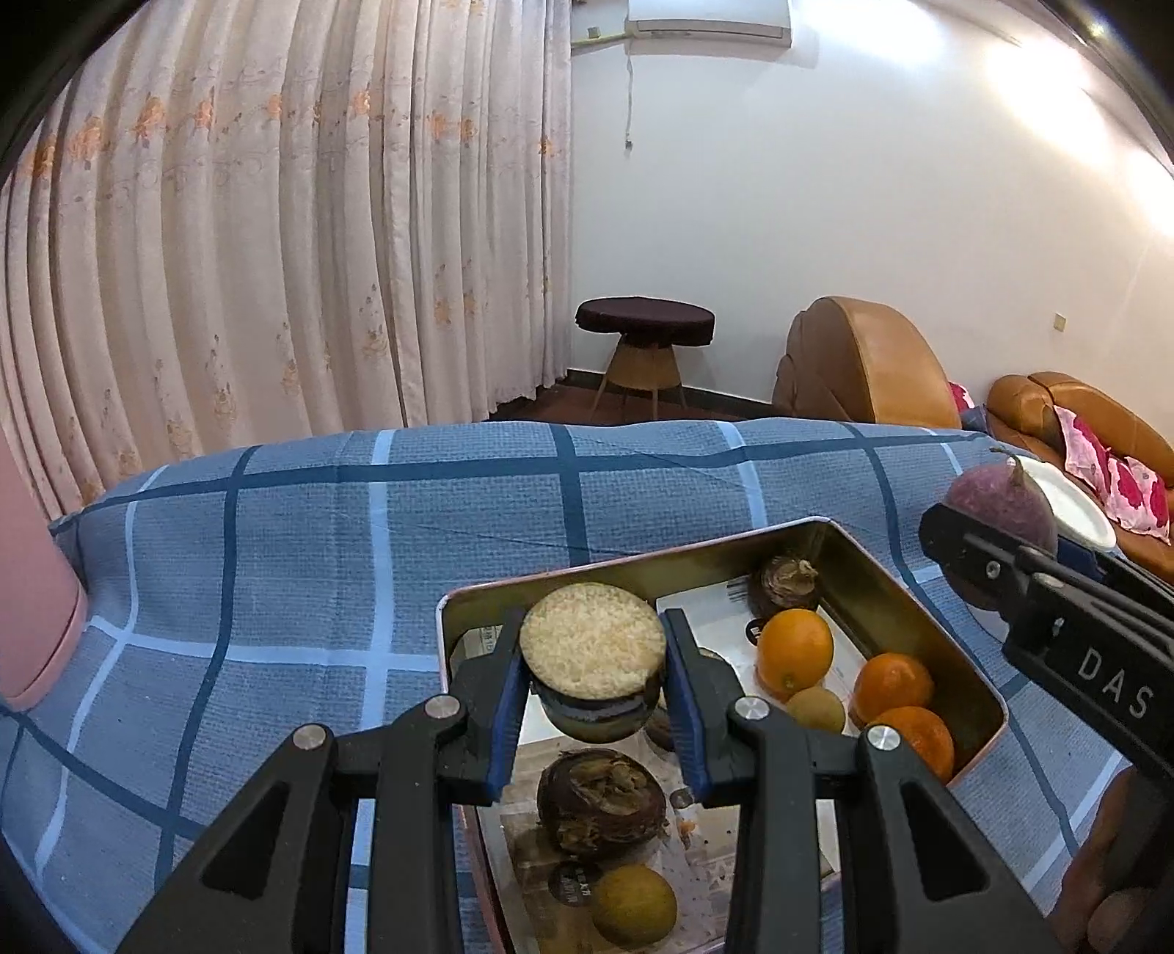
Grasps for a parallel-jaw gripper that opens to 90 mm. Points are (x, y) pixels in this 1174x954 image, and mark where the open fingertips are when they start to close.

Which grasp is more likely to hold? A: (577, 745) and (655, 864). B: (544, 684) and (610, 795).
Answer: A

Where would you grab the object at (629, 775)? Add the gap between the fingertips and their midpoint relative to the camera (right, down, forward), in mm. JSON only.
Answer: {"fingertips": [[508, 794], [691, 818]], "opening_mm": 66, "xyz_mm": [3, 107, 133]}

